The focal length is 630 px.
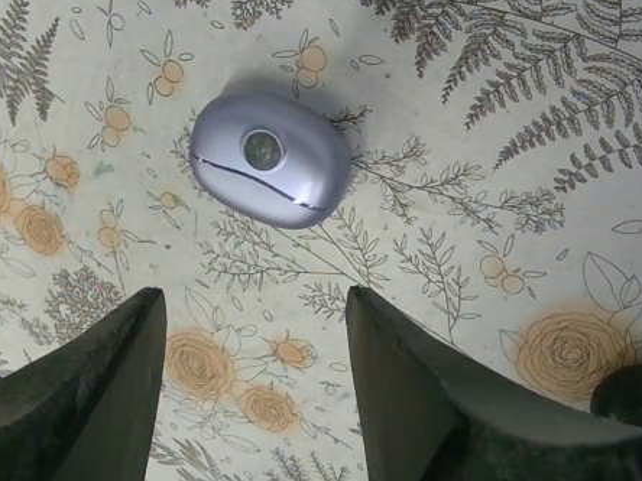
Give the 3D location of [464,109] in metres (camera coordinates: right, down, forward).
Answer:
(0.051, -0.047, 0.229)

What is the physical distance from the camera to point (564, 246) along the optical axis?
0.239 meters

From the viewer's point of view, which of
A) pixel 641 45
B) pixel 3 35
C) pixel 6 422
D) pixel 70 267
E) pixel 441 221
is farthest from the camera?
pixel 70 267

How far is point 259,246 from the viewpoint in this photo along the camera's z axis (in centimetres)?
27.5

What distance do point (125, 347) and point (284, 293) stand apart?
179 millimetres

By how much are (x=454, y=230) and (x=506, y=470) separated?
0.193 m

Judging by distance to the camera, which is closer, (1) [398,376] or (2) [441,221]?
(1) [398,376]

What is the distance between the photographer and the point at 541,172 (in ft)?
0.755

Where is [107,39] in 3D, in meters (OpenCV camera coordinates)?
(-0.091, -0.085, 0.255)

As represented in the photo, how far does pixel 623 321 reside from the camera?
0.244 meters

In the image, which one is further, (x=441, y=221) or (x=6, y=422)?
(x=441, y=221)

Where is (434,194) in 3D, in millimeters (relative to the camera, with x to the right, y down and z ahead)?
(42, -18, 244)

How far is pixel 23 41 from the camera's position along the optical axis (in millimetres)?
267

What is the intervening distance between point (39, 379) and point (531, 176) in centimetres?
19.0

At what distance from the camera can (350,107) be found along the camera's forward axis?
0.239 m

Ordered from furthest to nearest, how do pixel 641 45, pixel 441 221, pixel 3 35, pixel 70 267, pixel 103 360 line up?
pixel 70 267 → pixel 3 35 → pixel 441 221 → pixel 641 45 → pixel 103 360

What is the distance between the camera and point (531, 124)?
0.225 metres

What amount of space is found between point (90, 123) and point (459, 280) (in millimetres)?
174

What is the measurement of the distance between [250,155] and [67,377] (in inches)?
5.96

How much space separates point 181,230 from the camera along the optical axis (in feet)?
0.929

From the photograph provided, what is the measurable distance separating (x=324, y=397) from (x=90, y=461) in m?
0.221

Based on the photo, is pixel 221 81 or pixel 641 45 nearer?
pixel 641 45

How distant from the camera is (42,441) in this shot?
0.217ft
